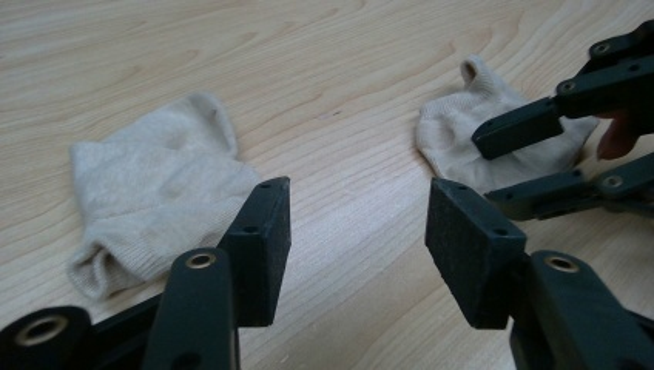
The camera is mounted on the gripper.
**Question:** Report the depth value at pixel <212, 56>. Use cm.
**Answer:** 24.7

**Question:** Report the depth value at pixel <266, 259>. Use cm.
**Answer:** 7.2

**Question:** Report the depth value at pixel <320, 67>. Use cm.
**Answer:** 24.5

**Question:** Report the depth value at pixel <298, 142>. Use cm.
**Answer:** 19.7

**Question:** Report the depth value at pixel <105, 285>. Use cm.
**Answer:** 12.8

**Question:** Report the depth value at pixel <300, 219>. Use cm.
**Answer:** 16.5

